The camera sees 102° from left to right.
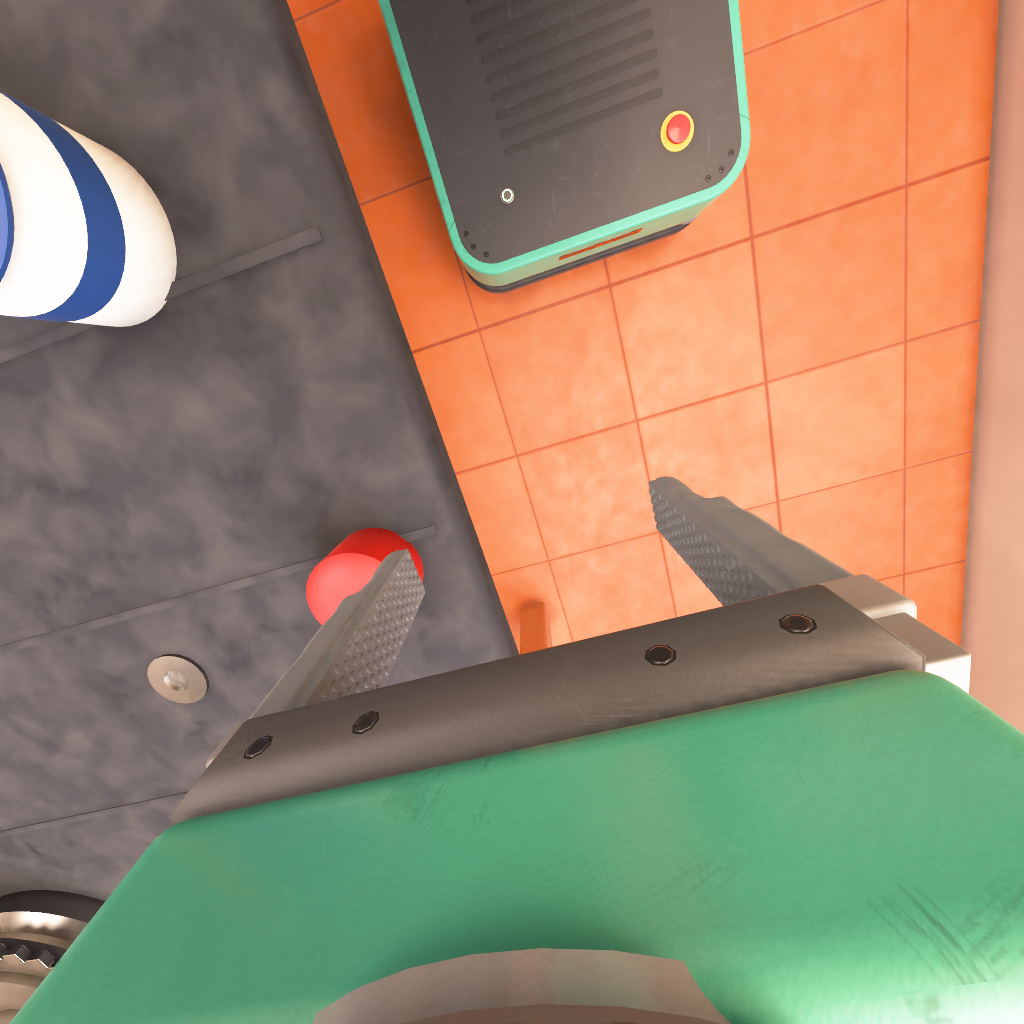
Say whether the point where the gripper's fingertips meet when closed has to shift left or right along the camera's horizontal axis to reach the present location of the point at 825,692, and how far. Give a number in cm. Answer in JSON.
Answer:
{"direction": "right", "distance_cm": 2.9}

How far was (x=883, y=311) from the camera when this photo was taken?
88.7 cm

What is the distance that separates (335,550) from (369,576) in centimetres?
3.6

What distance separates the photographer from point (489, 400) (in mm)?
974

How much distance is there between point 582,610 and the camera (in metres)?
1.16

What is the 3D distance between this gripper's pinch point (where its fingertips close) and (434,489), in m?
0.14

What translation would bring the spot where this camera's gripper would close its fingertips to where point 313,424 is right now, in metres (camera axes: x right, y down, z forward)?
(-0.147, -0.074, 0.100)

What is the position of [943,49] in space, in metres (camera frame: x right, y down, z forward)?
(0.787, -0.844, 0.745)

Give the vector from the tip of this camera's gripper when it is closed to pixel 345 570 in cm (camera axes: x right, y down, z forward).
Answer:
(-11.6, 2.5, 7.8)

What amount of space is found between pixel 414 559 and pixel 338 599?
59mm

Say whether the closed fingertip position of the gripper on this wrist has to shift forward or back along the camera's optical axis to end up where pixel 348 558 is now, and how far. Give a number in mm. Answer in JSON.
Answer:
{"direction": "forward", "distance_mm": 81}

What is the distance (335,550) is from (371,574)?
0.121 ft

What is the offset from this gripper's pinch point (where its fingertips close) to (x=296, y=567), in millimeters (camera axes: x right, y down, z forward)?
(-178, 31, 136)

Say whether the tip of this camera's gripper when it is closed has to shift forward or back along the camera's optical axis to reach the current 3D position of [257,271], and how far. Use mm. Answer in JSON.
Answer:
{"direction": "forward", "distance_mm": 70}

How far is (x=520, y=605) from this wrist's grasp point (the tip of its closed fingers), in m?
1.00

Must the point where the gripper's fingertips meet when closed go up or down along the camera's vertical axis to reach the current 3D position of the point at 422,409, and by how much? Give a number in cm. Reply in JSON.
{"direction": "up", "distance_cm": 8.5}

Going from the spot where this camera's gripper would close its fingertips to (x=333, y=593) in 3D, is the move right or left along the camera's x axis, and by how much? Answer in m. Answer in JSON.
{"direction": "left", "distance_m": 0.125}

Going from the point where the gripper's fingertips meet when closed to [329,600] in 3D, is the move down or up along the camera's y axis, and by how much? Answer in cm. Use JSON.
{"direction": "down", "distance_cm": 4.6}

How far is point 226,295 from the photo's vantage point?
0.26 m

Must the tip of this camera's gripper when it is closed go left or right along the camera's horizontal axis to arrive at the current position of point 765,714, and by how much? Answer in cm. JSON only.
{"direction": "right", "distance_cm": 2.2}
